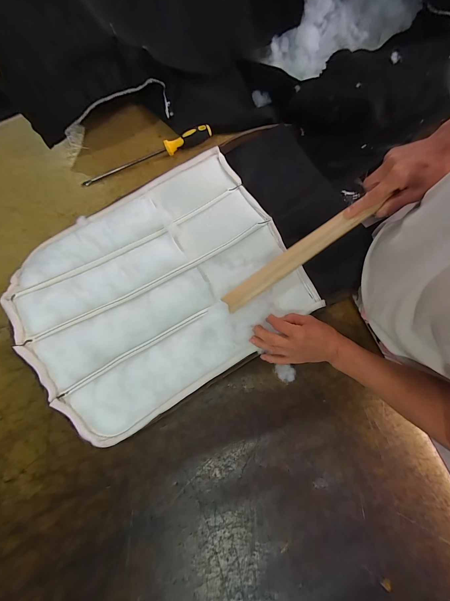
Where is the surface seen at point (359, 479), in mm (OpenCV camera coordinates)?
(237, 310, 426)

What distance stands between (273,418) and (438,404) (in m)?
0.256

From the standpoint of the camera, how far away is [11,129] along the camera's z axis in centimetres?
67.9

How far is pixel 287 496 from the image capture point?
44.1 cm

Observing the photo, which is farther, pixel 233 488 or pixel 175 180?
pixel 175 180

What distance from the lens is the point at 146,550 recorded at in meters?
0.451

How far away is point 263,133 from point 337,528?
0.776 m

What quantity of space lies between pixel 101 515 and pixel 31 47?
813 millimetres

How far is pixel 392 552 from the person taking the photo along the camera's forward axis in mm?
401

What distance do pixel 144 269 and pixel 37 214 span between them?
0.304m

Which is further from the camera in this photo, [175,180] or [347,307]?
[175,180]

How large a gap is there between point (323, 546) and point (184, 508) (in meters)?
0.241

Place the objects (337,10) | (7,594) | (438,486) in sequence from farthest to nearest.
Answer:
1. (337,10)
2. (7,594)
3. (438,486)

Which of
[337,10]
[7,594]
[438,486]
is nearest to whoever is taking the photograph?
[438,486]

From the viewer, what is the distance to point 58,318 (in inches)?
18.89

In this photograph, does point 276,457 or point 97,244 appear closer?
point 276,457

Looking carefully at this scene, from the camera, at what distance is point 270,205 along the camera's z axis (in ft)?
1.710

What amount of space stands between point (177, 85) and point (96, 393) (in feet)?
2.167

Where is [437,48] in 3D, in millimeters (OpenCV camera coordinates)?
(426, -502, 468)

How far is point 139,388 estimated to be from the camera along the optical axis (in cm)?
45.7

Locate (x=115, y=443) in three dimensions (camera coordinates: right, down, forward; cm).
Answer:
(-17.8, 24.1, 46.4)

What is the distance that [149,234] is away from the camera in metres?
0.533

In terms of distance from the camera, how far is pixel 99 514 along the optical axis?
1.549ft
